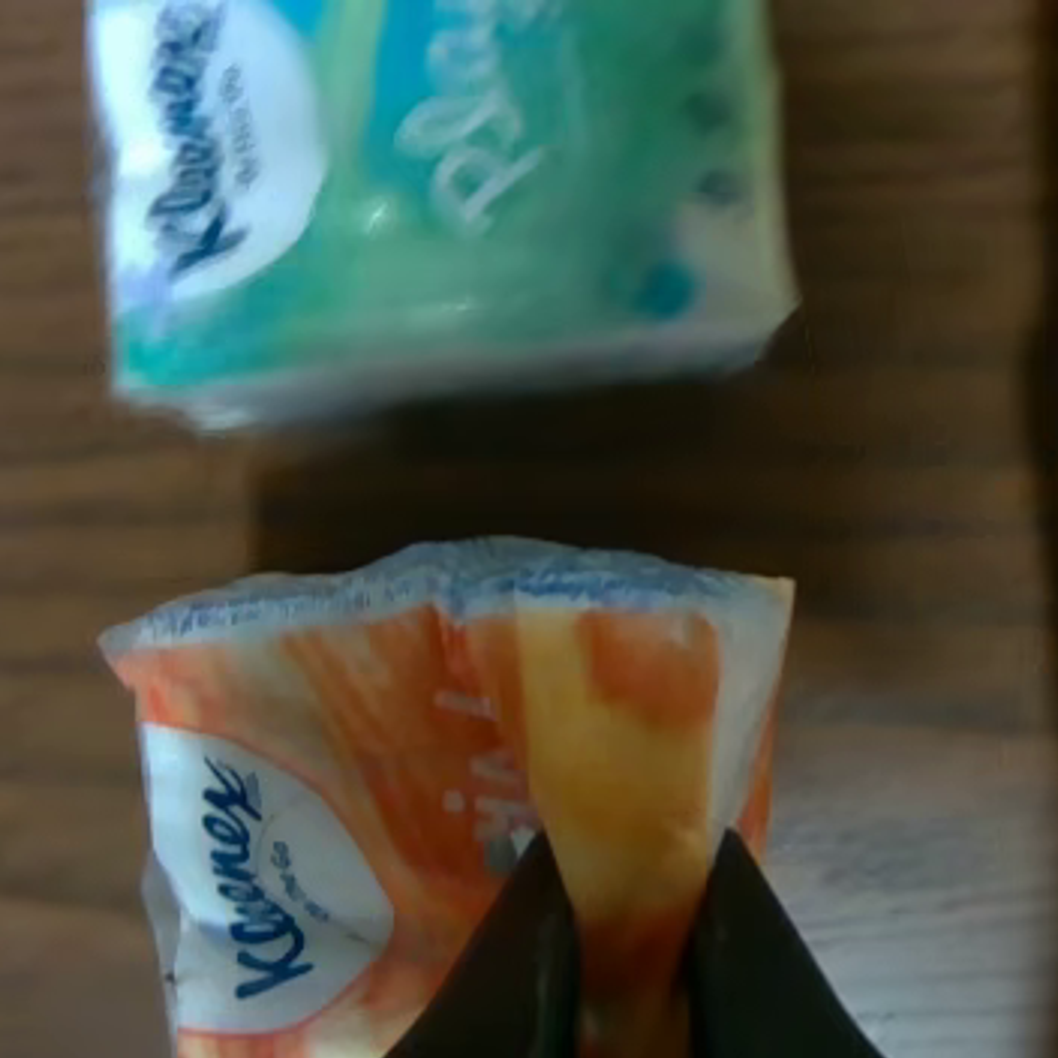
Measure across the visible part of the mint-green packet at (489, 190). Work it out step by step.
Physical size ≈ 7.0 cm
Edge pixels: (108, 218), (776, 170)
Size in the image = √((776 - 108)² + (218 - 170)²) = 670 px
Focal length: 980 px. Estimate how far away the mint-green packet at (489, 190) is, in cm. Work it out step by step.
Distance = focal length · physical size / size in the image = 980 · 7.0 / 670 = 10.2 cm
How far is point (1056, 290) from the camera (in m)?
0.13
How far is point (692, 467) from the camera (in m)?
0.13
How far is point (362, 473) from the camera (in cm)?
13.0
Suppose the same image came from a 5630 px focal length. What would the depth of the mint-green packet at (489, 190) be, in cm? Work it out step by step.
Distance = focal length · physical size / size in the image = 5630 · 7.0 / 670 = 58.8 cm
